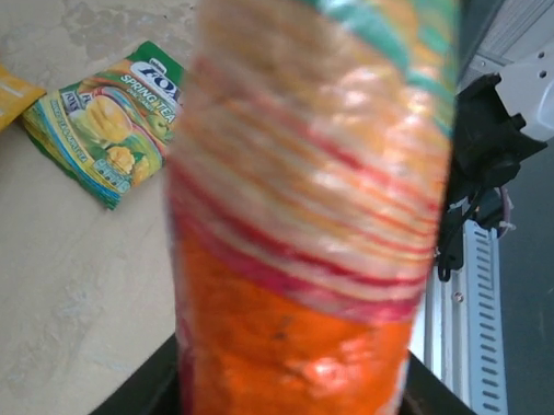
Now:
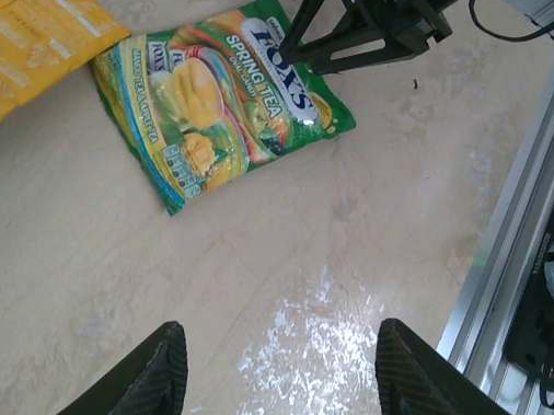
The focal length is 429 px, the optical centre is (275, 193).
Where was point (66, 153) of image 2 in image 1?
[16, 188]
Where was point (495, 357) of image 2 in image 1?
hidden
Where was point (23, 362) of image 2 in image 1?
[20, 348]
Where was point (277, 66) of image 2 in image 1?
[165, 88]
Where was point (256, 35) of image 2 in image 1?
[143, 71]
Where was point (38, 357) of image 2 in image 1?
[31, 341]
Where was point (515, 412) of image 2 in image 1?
[424, 290]
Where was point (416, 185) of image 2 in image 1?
hidden
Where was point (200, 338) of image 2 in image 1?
[160, 295]
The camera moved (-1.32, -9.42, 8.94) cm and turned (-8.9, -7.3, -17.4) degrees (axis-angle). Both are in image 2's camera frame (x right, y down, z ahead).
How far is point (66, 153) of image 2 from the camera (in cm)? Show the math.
In image 1: (16, 188)
Lens distortion: small
Without the rotation = (16, 188) rotated by (8.9, 7.3, 17.4) degrees = (102, 57)
Shift in y = 57 - 153 = -96 px
Pixels from centre = 57 - 193 = -136 px
Depth = (focal length · move down - pixels from centre · move ahead) / shift = (429 · (-9.42) - (-136) · 8.94) / (-96) = (-4041.18 - (-1215.84)) / (-96) = -2825.34 / (-96) = 29.4 cm
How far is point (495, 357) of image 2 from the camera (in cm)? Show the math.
In image 1: hidden, so can't triangulate
Depth by eye ≈ 35.1 cm
